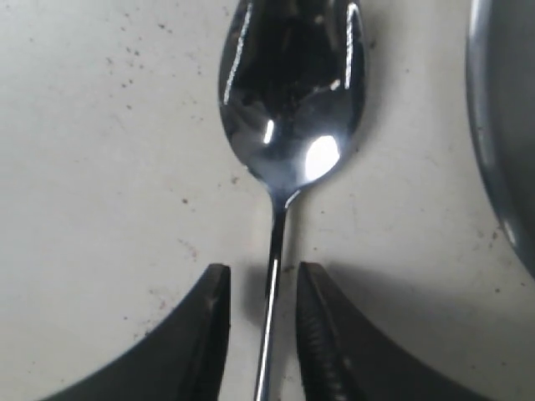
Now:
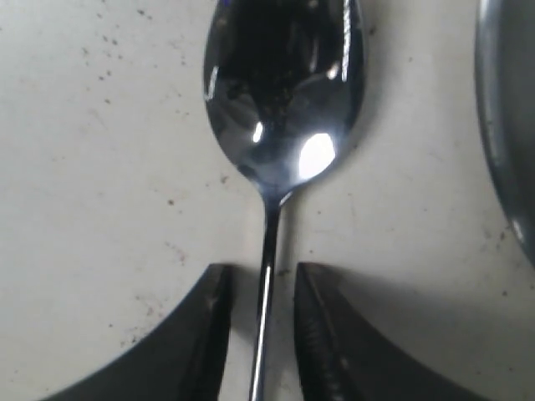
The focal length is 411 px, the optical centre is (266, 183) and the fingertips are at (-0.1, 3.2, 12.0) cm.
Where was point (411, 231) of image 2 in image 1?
[409, 230]
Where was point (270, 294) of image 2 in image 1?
[276, 288]
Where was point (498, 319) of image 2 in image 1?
[492, 315]
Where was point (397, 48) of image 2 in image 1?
[395, 61]
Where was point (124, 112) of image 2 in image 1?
[144, 117]
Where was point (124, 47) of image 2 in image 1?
[145, 57]
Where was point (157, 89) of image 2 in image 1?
[175, 96]
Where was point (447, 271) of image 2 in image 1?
[443, 269]
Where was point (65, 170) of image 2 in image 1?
[86, 170]
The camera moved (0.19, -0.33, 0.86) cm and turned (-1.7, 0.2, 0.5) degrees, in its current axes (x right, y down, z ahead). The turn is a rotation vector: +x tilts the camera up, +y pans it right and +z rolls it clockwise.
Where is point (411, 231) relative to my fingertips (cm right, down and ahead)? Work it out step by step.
In image 1: (409, 230)
Lens distortion: small
Corrected for the turn = (409, 230) rotated by (1.7, -0.2, -0.5) degrees = (407, 216)
Disparity in y = 216 - 231 = -15 px
Pixels from centre = 216 - 183 = 33 px
Depth = (focal length * move down - pixels from centre * move ahead) / disparity = (411 * (-0.33) - 33 * 0.86) / (-15) = (-135.63 - 28.38) / (-15) = -164.01 / (-15) = 10.9 cm
Right of the camera = (x - centre x) * depth / focal length = (411 - 266) * 10.9 / 411 = 3.8 cm
Down from the camera = (y - centre y) * depth / focal length = (231 - 183) * 10.9 / 411 = 1.3 cm
Offset = (right, down, depth) - fingertips = (3.8, 1.3, 10.9) - (-0.1, 3.2, 12.0) = (3.9, -1.9, -1.1) cm
Is that point where the fingertips would close? no
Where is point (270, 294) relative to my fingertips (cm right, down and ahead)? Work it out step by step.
In image 1: (276, 288)
Lens distortion: small
Corrected for the turn = (276, 288) rotated by (1.7, -0.2, -0.5) degrees = (275, 275)
Disparity in y = 275 - 294 = -19 px
Pixels from centre = 275 - 183 = 92 px
Depth = (focal length * move down - pixels from centre * move ahead) / disparity = (411 * (-0.33) - 92 * 0.86) / (-19) = (-135.63 - 79.12) / (-19) = -214.75 / (-19) = 11.3 cm
Right of the camera = (x - centre x) * depth / focal length = (270 - 266) * 11.3 / 411 = 0.1 cm
Down from the camera = (y - centre y) * depth / focal length = (294 - 183) * 11.3 / 411 = 3.1 cm
Offset = (right, down, depth) - fingertips = (0.1, 3.1, 11.3) - (-0.1, 3.2, 12.0) = (0.2, -0.1, -0.7) cm
Is that point where the fingertips would close? yes
